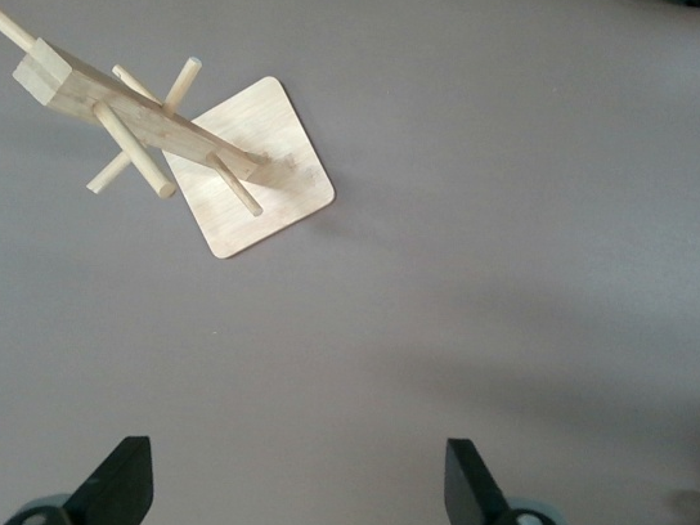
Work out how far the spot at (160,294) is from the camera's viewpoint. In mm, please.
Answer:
604 mm
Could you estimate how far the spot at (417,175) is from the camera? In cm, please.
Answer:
56.6 cm
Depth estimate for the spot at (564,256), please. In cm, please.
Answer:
55.1 cm
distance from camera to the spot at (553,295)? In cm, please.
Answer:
55.4 cm
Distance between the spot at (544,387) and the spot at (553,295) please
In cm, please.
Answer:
10.4 cm
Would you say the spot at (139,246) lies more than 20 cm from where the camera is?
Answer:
yes
